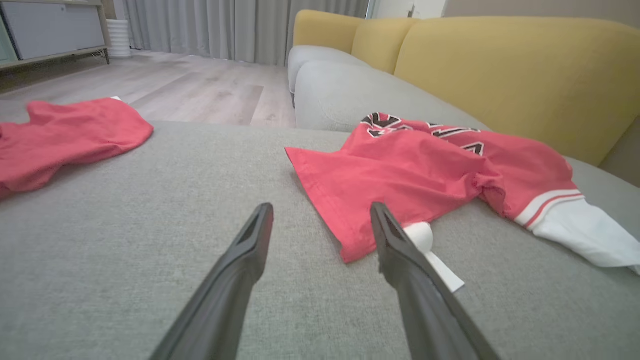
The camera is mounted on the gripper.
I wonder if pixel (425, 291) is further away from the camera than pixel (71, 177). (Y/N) N.
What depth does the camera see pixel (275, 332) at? 14.0 cm.
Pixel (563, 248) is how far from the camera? 22.9 cm.
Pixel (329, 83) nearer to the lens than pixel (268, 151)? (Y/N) N.
